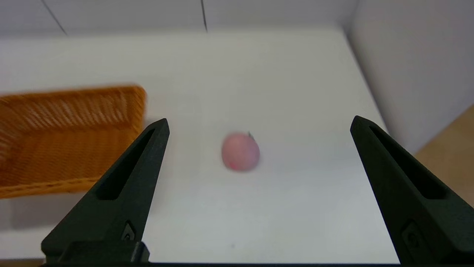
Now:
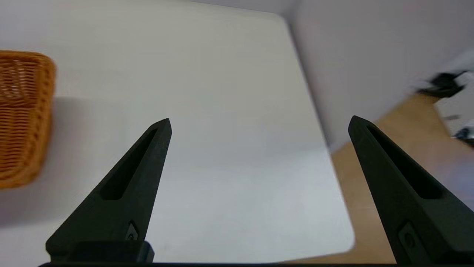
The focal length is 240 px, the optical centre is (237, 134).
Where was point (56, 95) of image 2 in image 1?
[147, 115]
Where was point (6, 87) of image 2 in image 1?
[113, 112]
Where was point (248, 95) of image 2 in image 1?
[307, 107]
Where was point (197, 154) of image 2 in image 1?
[259, 163]
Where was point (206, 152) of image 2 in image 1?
[268, 162]
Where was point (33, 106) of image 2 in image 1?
[132, 124]
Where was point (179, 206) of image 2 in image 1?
[244, 210]
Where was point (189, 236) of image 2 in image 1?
[253, 238]
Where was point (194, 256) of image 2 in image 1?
[258, 257]
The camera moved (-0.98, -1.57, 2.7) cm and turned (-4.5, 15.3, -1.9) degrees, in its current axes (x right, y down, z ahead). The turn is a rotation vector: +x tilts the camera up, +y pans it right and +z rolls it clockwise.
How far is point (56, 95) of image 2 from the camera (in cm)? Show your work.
Same point in image 1: (147, 115)
Lens distortion: small
Without the rotation = (147, 115) rotated by (4.5, -15.3, 1.9) degrees = (63, 87)
Shift in y = 87 − 95 = -8 px, too small to triangulate
Depth by eye ≈ 38.9 cm
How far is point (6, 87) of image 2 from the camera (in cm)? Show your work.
Same point in image 1: (113, 112)
Lens distortion: small
Without the rotation = (113, 112) rotated by (4.5, -15.3, 1.9) degrees = (15, 80)
Shift in x = 15 − 6 = 9 px, too small to triangulate
Depth by eye ≈ 32.7 cm
